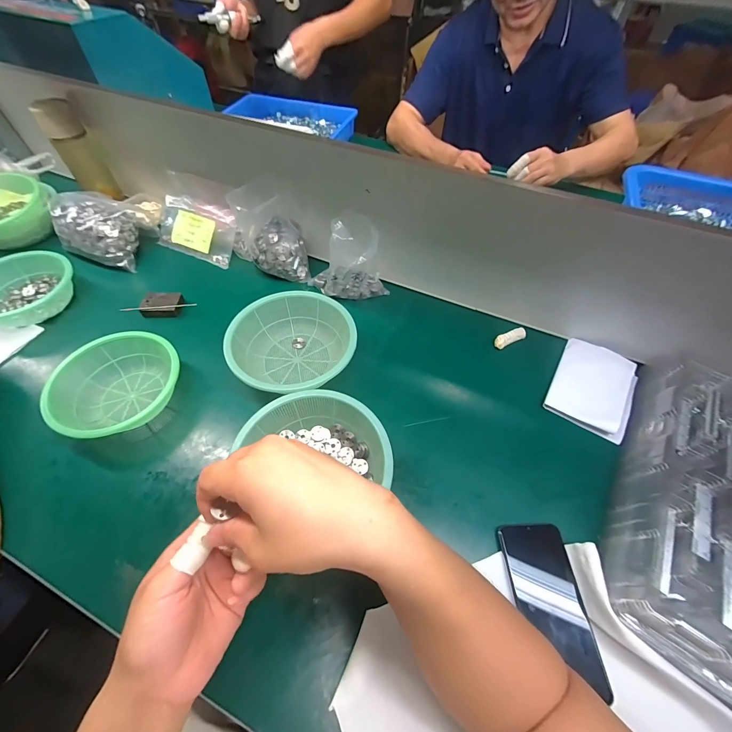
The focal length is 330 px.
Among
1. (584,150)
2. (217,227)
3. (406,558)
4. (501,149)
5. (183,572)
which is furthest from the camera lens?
(501,149)

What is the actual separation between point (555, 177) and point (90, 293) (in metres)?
1.025

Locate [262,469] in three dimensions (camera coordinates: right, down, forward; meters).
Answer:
(-0.067, 0.067, 0.212)

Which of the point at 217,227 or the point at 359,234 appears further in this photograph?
the point at 217,227

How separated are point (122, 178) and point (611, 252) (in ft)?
3.342

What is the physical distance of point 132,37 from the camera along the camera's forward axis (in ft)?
2.300

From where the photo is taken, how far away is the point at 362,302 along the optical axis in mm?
621

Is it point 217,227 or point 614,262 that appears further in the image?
point 217,227

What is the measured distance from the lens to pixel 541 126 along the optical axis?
894 millimetres

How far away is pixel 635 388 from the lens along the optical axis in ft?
1.666

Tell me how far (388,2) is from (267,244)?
859 millimetres

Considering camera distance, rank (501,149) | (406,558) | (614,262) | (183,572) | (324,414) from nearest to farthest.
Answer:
(406,558) → (183,572) → (324,414) → (614,262) → (501,149)

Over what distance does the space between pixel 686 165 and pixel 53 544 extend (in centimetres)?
293.7

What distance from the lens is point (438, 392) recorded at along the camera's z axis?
0.510 metres

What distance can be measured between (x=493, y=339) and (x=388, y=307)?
0.192 meters

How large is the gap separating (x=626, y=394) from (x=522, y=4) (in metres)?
0.859

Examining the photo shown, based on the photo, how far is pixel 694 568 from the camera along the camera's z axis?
33.6 cm

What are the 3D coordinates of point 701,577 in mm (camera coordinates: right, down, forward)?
(341, 214, 331)

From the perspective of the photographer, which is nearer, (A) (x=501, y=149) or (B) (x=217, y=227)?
(B) (x=217, y=227)

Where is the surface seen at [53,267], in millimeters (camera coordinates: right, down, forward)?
(-593, -186, 618)

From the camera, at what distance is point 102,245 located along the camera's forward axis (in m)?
0.618

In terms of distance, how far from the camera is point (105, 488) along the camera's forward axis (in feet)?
1.394

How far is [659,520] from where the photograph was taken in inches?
14.35
